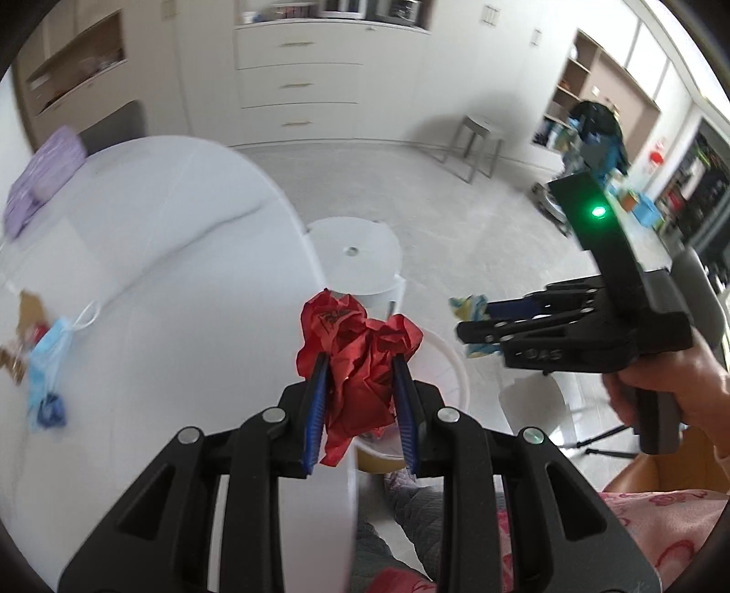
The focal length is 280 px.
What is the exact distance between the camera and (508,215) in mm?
1646

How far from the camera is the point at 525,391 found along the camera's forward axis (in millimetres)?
1025

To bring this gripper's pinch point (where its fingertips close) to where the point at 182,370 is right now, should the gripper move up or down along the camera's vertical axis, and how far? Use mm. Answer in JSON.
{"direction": "down", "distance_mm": 35}

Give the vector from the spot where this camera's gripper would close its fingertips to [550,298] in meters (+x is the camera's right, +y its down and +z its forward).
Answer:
(0.152, -0.034, 0.056)

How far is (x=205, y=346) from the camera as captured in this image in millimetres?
241

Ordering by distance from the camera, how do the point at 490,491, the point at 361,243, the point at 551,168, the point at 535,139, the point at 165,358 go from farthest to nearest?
the point at 551,168
the point at 535,139
the point at 361,243
the point at 165,358
the point at 490,491

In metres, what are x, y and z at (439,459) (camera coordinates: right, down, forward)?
(0.021, 0.044, 0.065)

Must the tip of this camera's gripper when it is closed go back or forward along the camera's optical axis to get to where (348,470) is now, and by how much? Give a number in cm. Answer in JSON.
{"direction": "forward", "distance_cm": 7.1}

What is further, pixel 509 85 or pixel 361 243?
pixel 509 85

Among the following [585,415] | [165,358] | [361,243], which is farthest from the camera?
[585,415]

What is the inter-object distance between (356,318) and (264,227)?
25.7cm

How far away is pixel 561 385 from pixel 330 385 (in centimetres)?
142.8

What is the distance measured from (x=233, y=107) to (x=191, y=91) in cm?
34.3

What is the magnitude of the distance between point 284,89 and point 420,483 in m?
2.21

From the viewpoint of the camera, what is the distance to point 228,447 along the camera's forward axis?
0.07m

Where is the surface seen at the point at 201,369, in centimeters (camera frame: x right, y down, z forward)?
(-14.9, 6.7, 22.9)

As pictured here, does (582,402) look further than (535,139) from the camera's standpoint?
No

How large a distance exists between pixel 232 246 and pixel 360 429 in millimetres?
279

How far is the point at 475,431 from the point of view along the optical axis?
0.07m

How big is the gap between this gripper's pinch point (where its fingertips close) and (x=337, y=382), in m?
0.03

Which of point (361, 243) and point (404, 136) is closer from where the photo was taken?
point (361, 243)

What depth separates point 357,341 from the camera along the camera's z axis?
0.368 feet

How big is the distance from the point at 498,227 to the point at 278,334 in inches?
65.66

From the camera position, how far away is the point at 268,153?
1.72 meters

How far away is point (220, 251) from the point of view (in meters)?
0.30

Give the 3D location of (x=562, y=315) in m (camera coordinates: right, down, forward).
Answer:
(0.121, 0.011, 0.136)

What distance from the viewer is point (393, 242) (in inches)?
30.53
